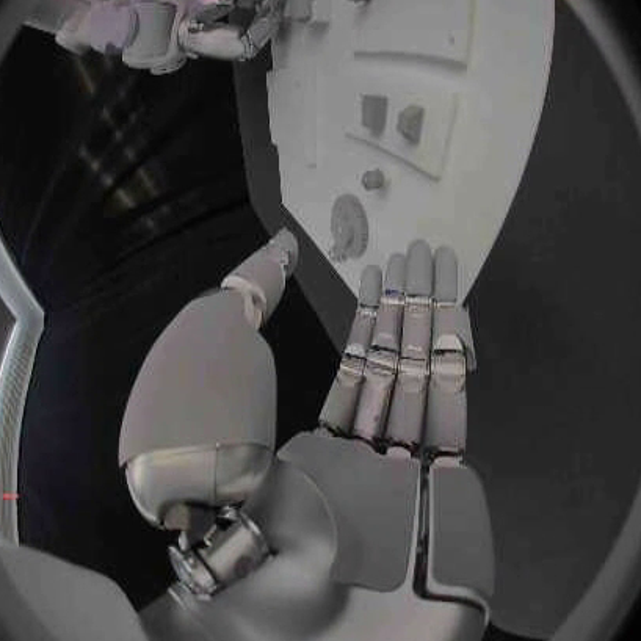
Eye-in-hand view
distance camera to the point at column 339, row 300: 0.346 metres.
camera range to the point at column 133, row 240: 1.066 metres.
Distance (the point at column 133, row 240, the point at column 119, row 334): 0.580 metres.
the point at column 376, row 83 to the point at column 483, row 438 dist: 0.273 metres.
